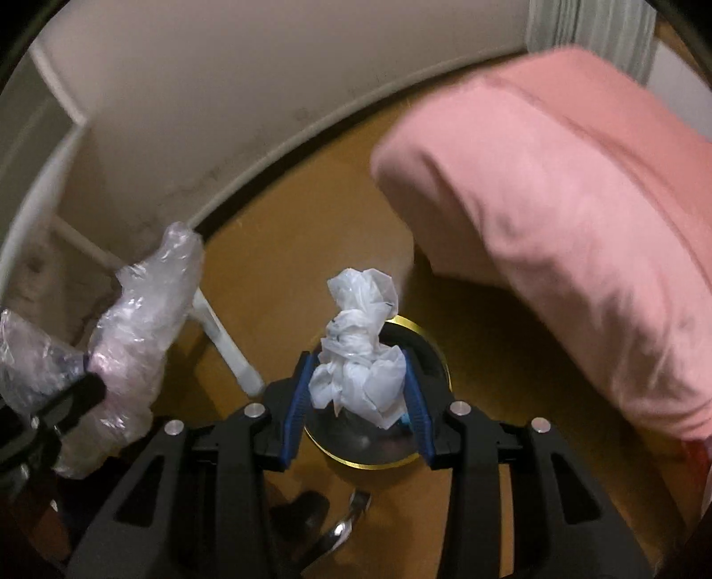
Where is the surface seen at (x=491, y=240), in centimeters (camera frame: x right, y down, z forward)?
(16.8, -6.5, 30.3)

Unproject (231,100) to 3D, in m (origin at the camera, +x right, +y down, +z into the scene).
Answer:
(-0.381, -0.593, 0.620)

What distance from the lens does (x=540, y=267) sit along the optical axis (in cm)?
27.9

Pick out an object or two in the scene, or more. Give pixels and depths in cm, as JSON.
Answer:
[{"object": "gold-rimmed black bin", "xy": [427, 352], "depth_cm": 42.9}]

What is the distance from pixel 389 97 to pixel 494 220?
1.115 m

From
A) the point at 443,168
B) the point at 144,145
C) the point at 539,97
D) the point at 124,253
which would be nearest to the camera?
the point at 443,168

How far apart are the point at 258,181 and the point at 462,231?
0.833 m

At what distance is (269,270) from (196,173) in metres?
0.415

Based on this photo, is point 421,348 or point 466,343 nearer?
point 421,348

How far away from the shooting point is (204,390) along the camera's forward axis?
2.285 ft

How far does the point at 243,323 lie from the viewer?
2.502 feet

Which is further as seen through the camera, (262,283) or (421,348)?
(262,283)

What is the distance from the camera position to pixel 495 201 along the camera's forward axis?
293mm

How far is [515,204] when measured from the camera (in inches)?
11.26

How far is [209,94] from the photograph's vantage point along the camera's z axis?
555 mm

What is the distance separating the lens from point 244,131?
738 mm

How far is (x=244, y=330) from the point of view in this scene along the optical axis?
753 mm

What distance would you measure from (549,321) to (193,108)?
0.973 metres
